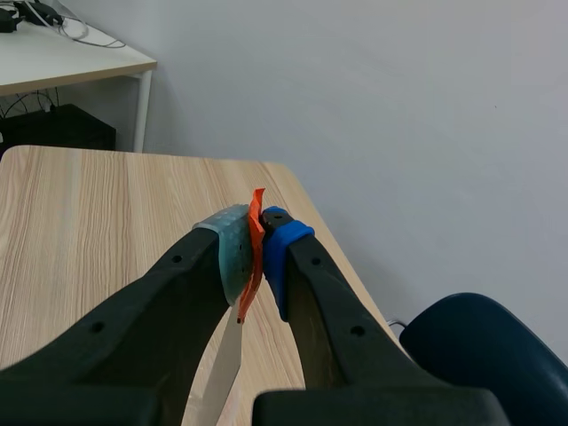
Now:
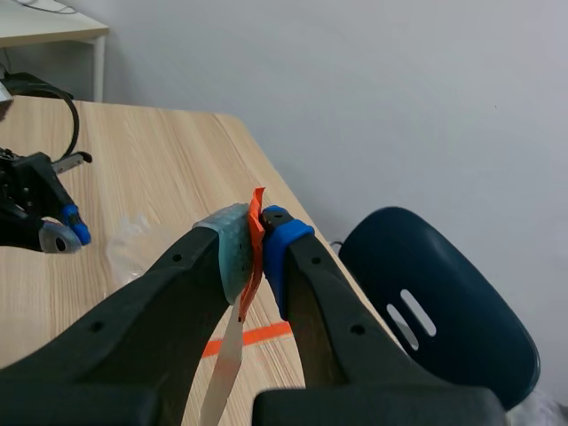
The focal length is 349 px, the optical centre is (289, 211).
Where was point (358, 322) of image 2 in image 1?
on the gripper
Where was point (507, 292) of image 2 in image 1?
out of view
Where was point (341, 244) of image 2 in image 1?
[404, 326]
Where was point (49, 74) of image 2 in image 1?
[94, 106]
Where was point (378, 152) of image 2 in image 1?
[440, 206]
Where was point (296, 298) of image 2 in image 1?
on the gripper
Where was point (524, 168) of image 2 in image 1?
out of view
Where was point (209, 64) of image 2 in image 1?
[257, 103]
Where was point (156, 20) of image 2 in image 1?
[205, 56]
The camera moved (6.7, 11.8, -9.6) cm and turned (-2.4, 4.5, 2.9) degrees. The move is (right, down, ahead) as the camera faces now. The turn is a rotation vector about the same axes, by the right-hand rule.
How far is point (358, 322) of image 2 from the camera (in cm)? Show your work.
Match in image 1: it moves with the camera, so can't triangulate
Estimated depth ~ 6.7 cm
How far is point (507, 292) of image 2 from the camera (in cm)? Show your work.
Match in image 1: out of view, so can't triangulate
Estimated depth ~ 126.5 cm
